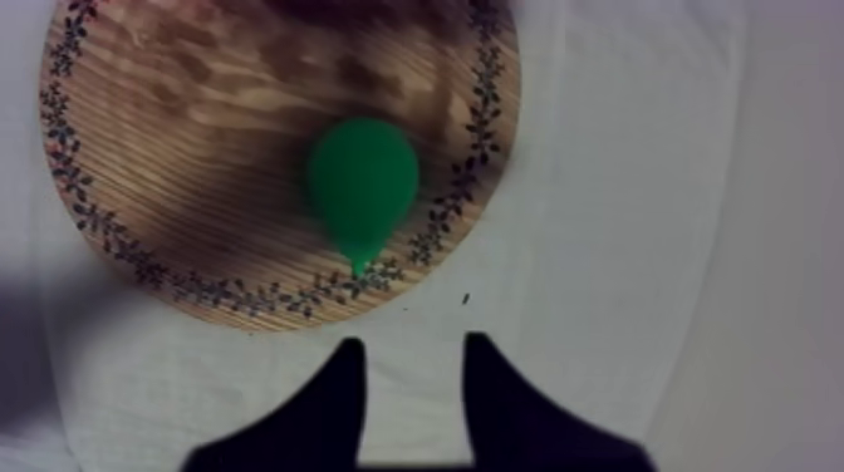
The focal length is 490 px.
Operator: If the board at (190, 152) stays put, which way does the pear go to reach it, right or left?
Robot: left
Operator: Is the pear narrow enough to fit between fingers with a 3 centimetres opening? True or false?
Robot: False.
